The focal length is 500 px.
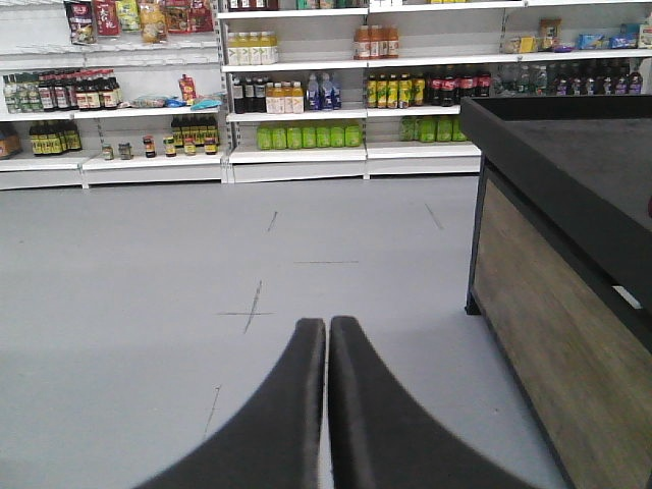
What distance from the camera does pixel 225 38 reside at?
324.1 centimetres

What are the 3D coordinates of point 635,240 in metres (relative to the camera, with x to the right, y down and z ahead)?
(0.411, 0.015, 0.672)

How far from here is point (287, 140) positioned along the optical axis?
331.6 cm

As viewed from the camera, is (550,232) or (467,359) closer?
(550,232)

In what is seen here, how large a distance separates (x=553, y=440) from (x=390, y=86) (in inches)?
95.30

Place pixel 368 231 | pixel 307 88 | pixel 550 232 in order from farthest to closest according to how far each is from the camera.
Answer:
pixel 307 88
pixel 368 231
pixel 550 232

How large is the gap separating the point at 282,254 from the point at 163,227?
2.383 feet

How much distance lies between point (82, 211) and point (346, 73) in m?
1.839

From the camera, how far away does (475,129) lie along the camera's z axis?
4.657 ft

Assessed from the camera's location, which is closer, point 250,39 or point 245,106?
point 250,39

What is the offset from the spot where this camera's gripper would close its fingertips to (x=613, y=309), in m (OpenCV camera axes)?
(0.475, 0.101, 0.715)

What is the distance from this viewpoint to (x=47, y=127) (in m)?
3.343

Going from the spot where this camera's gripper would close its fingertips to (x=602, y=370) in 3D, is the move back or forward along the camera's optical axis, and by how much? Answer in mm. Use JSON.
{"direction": "forward", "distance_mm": 765}

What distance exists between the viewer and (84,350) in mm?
1657

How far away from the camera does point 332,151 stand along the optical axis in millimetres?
3267

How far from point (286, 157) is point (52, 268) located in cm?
150.4

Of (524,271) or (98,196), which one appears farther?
(98,196)

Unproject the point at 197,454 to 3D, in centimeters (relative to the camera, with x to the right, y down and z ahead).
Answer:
(-1.6, 2.8, 6.4)

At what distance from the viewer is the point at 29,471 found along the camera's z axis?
122.1 cm

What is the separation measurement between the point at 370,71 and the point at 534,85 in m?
1.012

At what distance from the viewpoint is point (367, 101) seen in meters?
3.250

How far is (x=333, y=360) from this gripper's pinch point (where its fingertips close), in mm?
20

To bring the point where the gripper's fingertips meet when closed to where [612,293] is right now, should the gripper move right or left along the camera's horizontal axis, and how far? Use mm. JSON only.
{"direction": "right", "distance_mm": 472}

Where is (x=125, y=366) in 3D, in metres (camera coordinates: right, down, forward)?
(-0.615, 0.425, 1.578)

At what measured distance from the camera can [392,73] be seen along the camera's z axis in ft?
10.574

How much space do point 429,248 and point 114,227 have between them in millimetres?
1595

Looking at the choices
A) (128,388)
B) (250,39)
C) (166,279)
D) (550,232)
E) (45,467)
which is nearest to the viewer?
(550,232)
